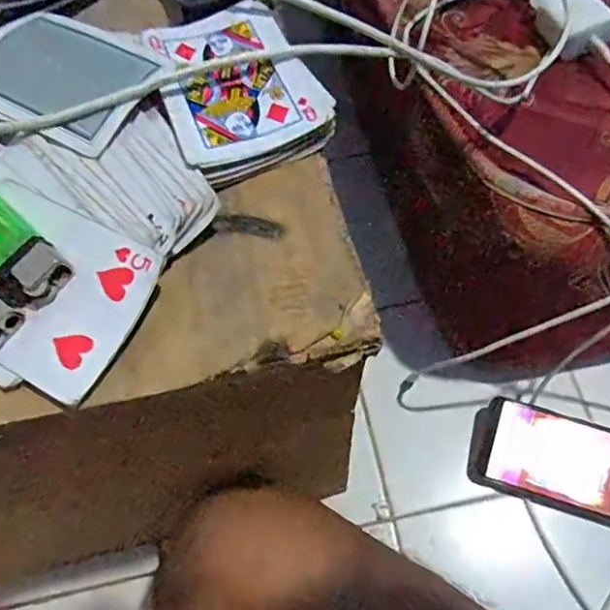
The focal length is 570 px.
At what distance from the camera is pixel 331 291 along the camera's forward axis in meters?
0.22

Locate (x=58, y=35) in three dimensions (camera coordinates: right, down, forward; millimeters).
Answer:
(-113, -123, 267)

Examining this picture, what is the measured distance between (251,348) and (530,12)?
0.42m

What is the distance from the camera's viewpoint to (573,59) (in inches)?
17.38

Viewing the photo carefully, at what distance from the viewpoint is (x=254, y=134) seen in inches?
9.58

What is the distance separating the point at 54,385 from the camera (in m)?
0.20

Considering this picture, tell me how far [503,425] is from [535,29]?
13.08 inches

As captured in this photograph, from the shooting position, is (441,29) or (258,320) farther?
(441,29)

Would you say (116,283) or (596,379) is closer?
(116,283)

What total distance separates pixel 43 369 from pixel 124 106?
4.49 inches

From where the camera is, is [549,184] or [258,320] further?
[549,184]

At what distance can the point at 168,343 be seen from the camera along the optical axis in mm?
214

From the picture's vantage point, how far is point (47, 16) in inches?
10.86

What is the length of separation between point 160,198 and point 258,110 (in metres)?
0.06

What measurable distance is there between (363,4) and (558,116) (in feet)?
0.68

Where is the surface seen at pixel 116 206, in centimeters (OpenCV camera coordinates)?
(-7.4, -3.8, 22.7)

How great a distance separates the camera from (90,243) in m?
0.22

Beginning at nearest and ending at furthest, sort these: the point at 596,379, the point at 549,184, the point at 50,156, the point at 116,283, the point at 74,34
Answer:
the point at 116,283, the point at 50,156, the point at 74,34, the point at 549,184, the point at 596,379

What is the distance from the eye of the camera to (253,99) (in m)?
0.25

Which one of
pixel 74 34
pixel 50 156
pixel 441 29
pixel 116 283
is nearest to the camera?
pixel 116 283

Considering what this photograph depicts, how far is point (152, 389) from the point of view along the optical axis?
20.4 centimetres

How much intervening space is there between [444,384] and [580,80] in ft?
0.93

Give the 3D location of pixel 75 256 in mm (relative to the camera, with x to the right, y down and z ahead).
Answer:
(-86, -18, 217)
